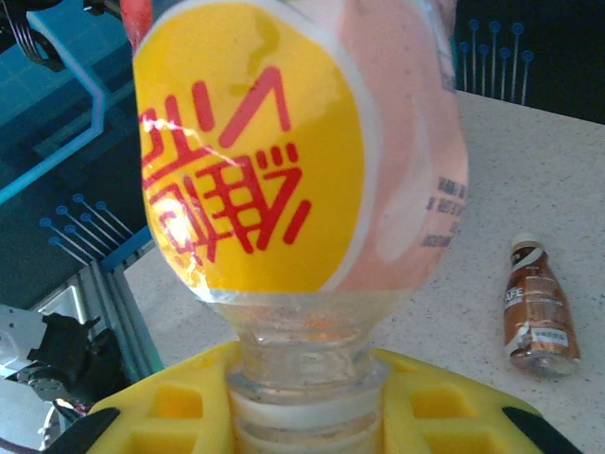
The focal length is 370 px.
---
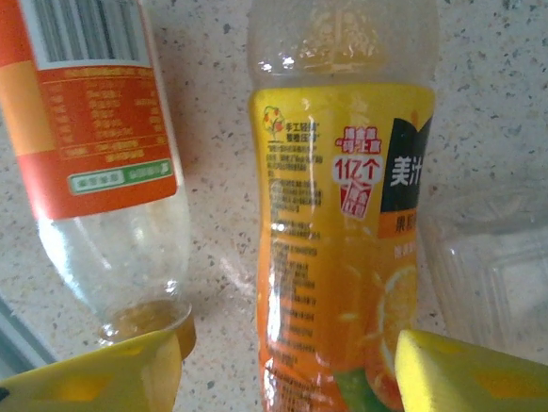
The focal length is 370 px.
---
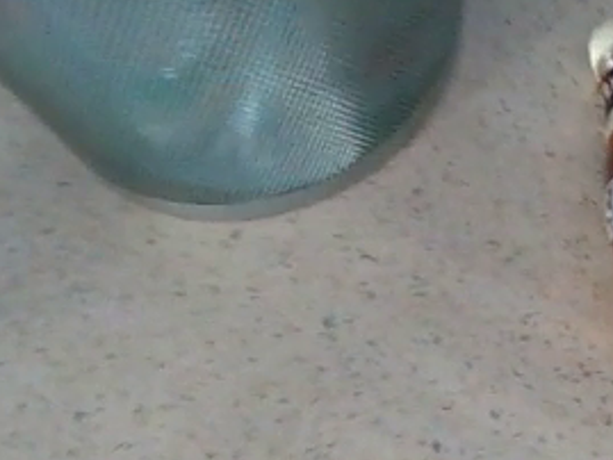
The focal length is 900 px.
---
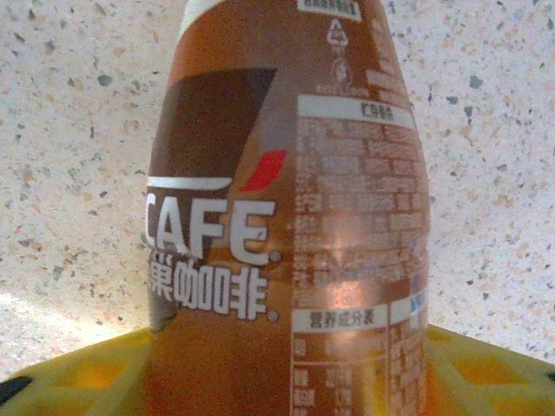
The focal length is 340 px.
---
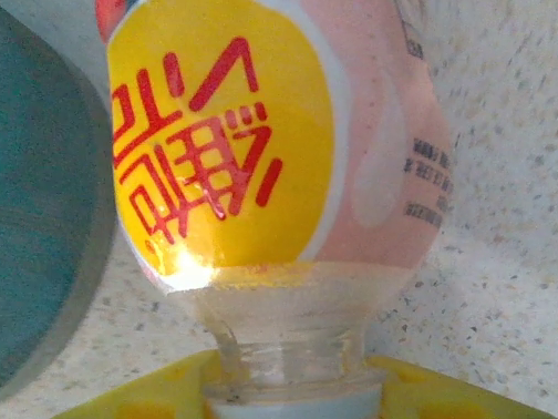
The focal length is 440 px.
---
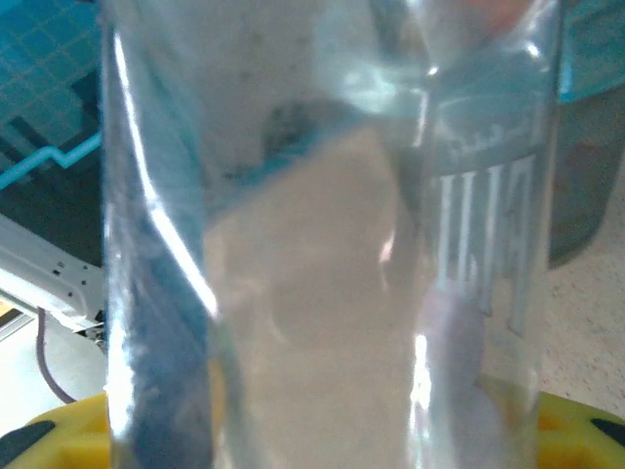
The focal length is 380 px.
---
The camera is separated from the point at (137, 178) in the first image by 757 mm.
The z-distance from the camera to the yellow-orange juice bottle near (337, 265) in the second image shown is 109 mm.
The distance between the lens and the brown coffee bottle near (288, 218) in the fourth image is 54 mm.
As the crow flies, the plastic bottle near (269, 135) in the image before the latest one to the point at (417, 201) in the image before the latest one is 25 mm.
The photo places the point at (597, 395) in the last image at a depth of 329 mm.
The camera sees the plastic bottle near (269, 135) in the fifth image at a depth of 56 mm.
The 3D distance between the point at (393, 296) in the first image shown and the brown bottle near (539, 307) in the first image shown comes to 360 mm.
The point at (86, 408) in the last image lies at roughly 68 mm from the camera.
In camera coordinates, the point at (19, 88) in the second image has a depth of 119 mm.
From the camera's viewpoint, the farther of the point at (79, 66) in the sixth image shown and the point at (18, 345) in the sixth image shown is the point at (18, 345) in the sixth image shown.
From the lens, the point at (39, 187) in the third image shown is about 455 mm away.
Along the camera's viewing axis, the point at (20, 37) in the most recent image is 516 mm out.
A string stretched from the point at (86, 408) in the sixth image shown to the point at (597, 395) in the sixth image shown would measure 403 mm.
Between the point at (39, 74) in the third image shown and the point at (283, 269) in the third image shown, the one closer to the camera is the point at (39, 74) in the third image shown.
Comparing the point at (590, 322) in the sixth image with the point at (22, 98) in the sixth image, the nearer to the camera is the point at (590, 322) in the sixth image.
